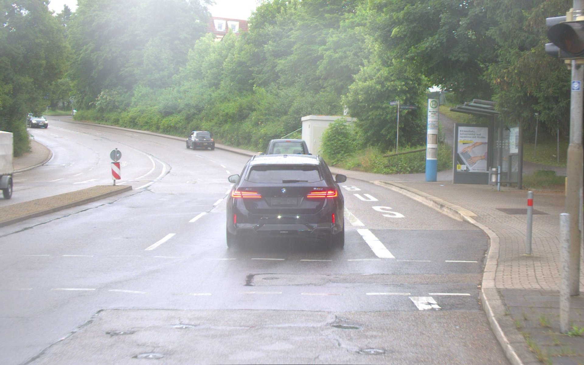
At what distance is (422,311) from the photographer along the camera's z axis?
10.7 metres

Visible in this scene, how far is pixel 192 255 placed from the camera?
50.6 ft

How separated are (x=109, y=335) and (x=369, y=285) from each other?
4394 mm

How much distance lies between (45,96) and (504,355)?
58379 mm

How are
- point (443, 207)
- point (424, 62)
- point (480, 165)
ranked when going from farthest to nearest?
point (424, 62)
point (480, 165)
point (443, 207)

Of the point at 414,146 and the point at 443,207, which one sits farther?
the point at 414,146

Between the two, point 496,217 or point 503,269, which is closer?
point 503,269

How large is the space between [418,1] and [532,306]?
3461cm

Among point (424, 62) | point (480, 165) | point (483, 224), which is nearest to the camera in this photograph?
point (483, 224)

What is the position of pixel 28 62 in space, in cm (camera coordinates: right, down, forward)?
(-1522, -673, 6063)

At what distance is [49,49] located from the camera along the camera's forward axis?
62168 millimetres

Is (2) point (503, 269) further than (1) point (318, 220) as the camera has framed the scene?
No

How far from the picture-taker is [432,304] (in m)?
11.1

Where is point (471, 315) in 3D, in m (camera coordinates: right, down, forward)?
(1.81, 1.36, 10.43)

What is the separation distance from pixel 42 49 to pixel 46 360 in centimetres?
5632

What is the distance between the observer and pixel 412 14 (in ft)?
130

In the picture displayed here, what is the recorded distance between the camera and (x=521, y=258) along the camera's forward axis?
1542 centimetres

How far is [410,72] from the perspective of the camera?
45.8 metres

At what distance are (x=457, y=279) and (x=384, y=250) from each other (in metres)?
3.66

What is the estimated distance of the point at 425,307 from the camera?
35.8 feet

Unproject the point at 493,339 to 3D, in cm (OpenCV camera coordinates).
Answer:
(177, 139, 909)

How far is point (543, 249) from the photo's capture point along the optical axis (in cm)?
1693

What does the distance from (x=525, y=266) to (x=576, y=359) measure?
7.25m
